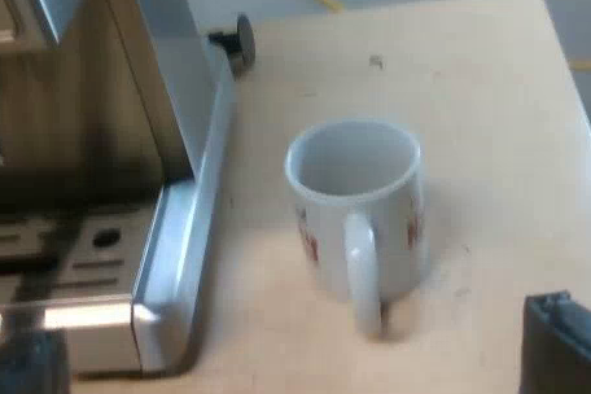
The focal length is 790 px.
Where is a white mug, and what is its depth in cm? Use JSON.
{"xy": [355, 206], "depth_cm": 44.6}
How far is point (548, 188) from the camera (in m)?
0.559
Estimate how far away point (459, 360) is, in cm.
46.3
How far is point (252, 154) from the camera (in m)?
0.649
